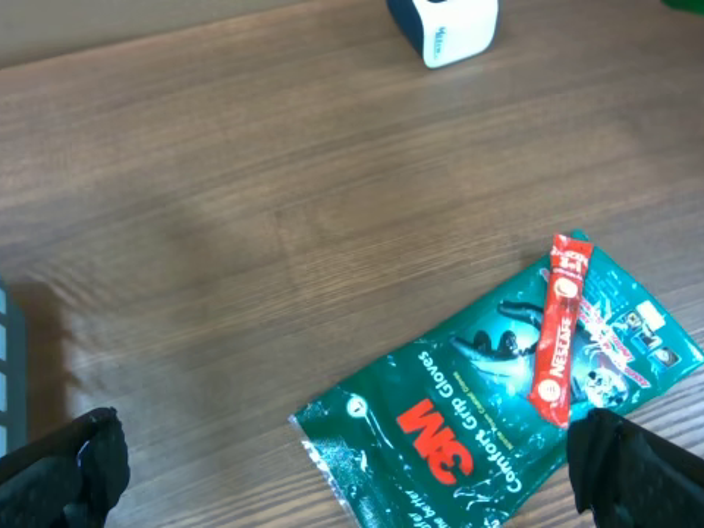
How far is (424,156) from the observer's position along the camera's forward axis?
46.5cm

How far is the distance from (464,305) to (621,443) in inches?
12.42

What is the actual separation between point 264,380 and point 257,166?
0.681 ft

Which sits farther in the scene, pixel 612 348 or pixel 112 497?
pixel 612 348

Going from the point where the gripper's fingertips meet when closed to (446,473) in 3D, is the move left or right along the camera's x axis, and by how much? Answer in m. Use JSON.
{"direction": "right", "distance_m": 0.064}

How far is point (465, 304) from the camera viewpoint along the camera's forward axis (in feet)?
1.293

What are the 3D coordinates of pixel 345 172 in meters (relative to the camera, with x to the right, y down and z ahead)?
(-0.006, -0.088, 0.456)

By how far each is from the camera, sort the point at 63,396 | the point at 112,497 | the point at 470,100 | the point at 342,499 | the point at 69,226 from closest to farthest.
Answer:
the point at 112,497, the point at 342,499, the point at 63,396, the point at 69,226, the point at 470,100

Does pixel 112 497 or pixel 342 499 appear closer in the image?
pixel 112 497

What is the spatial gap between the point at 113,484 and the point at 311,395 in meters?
0.277

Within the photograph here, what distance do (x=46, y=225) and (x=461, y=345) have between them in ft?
1.250

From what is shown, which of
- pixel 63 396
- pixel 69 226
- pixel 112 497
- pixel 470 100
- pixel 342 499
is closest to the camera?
pixel 112 497

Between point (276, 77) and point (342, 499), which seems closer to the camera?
point (342, 499)

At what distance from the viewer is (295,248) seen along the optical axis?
41.9cm

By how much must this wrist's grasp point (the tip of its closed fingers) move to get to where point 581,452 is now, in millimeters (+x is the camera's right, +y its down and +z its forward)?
(48, 5, 1)

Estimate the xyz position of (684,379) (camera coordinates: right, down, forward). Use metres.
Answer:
(0.259, 0.090, 0.366)

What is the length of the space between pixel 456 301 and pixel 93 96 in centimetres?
43.2

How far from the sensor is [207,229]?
42.9 cm

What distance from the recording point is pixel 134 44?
0.539 metres

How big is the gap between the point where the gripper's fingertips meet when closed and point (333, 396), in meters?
0.260

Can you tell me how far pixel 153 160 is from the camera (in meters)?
0.464

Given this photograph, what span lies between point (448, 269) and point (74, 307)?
0.316 meters

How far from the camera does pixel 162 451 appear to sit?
0.344 metres

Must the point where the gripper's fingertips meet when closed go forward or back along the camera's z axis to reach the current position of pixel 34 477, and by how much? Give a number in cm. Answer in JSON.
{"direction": "back", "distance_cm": 2.6}

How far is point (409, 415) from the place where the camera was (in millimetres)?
338

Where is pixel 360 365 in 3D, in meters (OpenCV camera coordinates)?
(0.006, 0.080, 0.372)

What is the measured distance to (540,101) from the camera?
49.6 cm
